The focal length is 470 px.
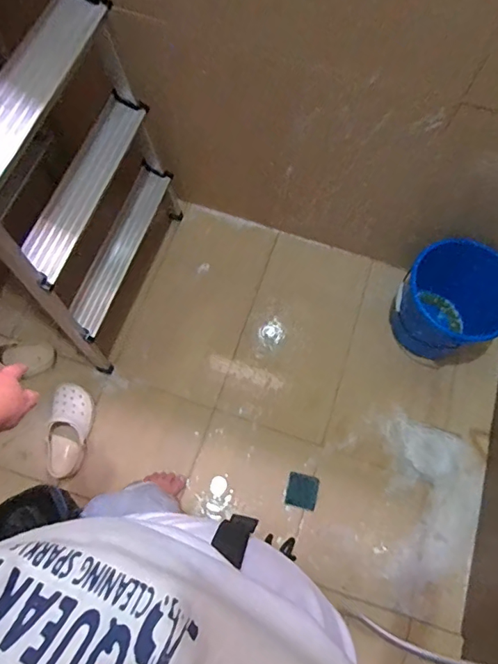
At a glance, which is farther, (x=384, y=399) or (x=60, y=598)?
(x=384, y=399)

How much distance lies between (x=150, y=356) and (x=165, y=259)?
30.0cm

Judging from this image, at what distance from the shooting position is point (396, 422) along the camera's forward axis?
1.272 meters

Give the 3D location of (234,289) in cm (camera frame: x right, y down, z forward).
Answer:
(-4.4, -12.6, 139.5)

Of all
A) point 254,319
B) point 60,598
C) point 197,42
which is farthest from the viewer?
point 254,319

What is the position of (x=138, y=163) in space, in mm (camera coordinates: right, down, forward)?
(-276, -423, 1187)

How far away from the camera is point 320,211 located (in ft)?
4.339

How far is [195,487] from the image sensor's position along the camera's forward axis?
119.8cm

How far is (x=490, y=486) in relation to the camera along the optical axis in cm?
120.4

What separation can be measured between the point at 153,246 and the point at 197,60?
0.503m

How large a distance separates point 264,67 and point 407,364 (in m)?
0.887

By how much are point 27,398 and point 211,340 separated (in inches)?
32.08

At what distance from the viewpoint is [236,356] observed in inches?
52.05

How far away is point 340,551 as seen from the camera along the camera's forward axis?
115.6 cm

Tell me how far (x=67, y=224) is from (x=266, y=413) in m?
0.696

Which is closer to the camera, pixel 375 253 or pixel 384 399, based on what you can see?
pixel 384 399

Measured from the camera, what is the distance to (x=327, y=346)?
4.433 feet

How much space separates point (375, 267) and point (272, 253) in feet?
1.036

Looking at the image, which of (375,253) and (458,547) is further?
(375,253)

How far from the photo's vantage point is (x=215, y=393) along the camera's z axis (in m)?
1.287

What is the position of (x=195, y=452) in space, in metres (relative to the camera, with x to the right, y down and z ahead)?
(-0.140, 0.313, 1.229)

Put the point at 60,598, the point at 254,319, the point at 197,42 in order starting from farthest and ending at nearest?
the point at 254,319
the point at 197,42
the point at 60,598

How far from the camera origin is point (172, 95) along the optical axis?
1.238 meters
